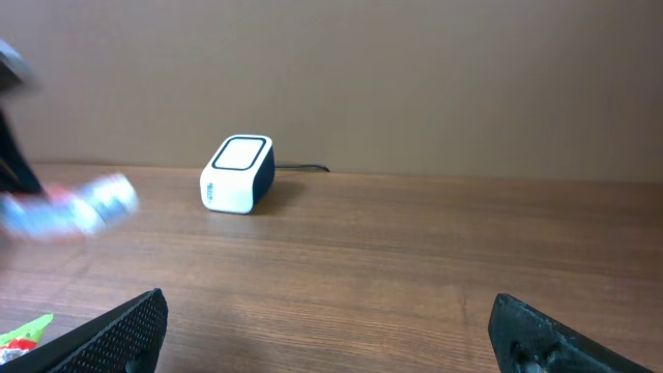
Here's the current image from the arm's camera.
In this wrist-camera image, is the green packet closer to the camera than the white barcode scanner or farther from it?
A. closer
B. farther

A

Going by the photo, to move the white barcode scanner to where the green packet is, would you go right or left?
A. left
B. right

A

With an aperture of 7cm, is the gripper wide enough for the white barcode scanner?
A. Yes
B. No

B

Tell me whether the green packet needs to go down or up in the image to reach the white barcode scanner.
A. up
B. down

A

